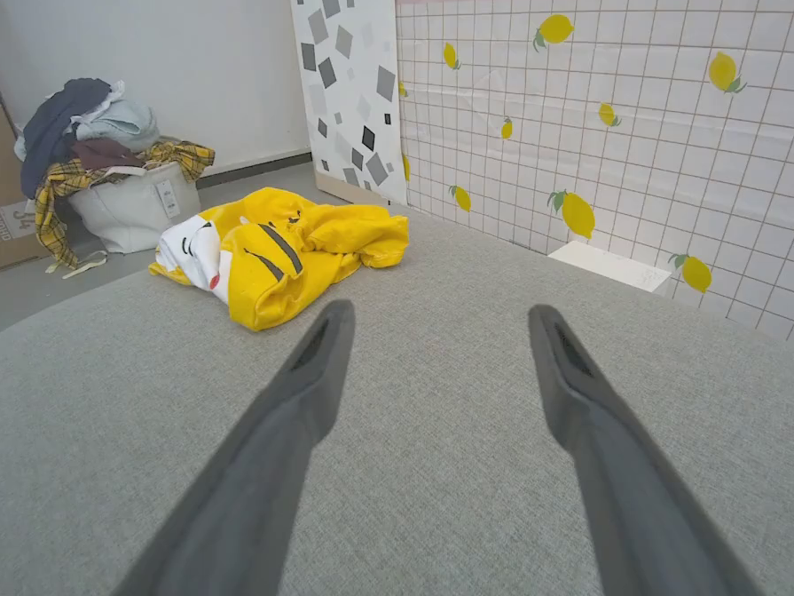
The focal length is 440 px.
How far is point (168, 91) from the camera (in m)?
1.594
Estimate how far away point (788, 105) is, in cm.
62.2
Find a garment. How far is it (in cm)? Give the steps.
Position in the image: (83, 92)
Edges: (20, 184), (86, 78)
Span in the image = √((86 - 20)² + (184 - 78)²) = 125 px
Actual span ≈ 34.8 cm
Depth = focal length × actual span / span in the image = 440 × 34.8 / 125 = 122.5 cm
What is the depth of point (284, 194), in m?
0.500
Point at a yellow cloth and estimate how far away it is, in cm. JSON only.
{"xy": [67, 177], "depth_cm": 113.5}
